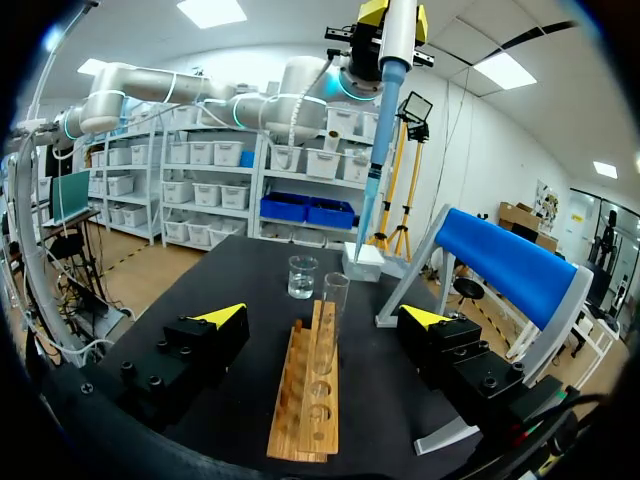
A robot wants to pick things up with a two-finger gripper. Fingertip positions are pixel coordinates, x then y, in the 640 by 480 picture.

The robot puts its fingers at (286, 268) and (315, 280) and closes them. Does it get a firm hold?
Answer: Yes

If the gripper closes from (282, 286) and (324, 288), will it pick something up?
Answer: No

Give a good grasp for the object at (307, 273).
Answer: [[284, 269], [320, 274]]

